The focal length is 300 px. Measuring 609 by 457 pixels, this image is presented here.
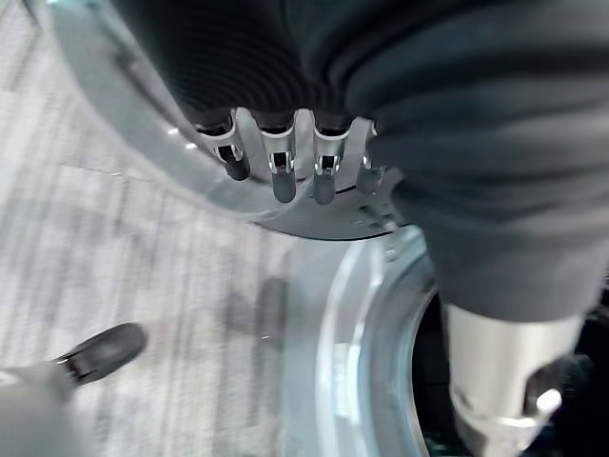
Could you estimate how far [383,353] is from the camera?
0.368 meters

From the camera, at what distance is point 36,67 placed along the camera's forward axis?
56.2cm

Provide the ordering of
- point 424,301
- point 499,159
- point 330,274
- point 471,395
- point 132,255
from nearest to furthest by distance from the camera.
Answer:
1. point 499,159
2. point 471,395
3. point 424,301
4. point 330,274
5. point 132,255

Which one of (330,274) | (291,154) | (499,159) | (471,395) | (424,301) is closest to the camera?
(499,159)

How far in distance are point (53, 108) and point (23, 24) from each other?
0.203m

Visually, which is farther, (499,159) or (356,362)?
(356,362)

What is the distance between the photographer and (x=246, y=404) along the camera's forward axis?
1.837 feet

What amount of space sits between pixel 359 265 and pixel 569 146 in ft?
1.205

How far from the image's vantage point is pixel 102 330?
0.498m

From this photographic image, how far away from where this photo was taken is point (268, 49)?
61 millimetres

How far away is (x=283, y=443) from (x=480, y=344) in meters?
0.580

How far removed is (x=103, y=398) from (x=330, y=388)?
1.210 ft

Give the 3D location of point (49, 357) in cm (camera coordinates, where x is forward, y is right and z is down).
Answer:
(46.1, -40.8, 17.4)

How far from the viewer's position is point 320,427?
40.9cm

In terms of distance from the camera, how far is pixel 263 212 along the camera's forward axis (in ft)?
0.930

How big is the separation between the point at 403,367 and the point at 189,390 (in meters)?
0.385

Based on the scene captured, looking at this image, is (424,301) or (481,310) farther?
(424,301)

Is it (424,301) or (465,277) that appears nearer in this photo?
(465,277)

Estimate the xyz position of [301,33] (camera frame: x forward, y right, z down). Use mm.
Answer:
(54, -2, -39)

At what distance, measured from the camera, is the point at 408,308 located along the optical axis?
0.358m

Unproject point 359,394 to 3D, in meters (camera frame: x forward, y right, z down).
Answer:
(0.371, 0.059, 0.185)

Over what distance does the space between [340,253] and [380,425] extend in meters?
0.228

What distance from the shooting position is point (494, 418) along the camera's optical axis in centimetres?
8.0
